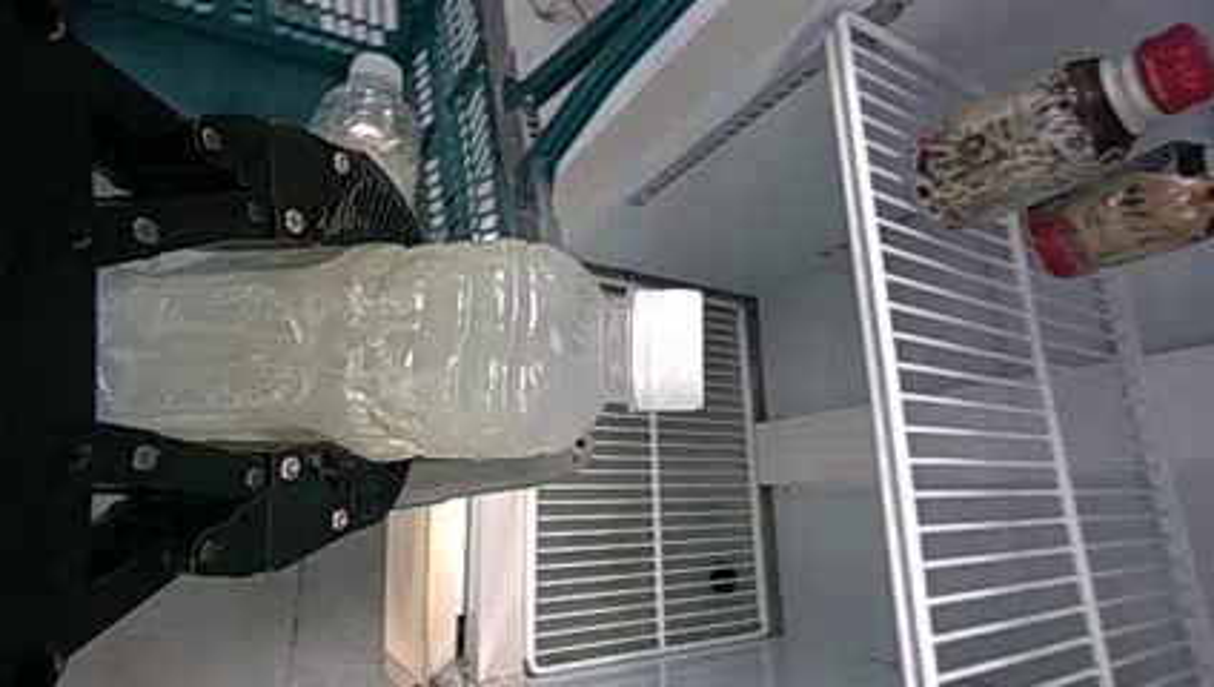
Suppose the picture is reflected across a vertical line. Would the bottle at [439, 350] then sit to the left or right of the white cap at [668, 310]?

right

Which way, right or left, should the view swing so the shot moves off the bottle at [439, 350] and onto the white cap at [668, 310]?

right

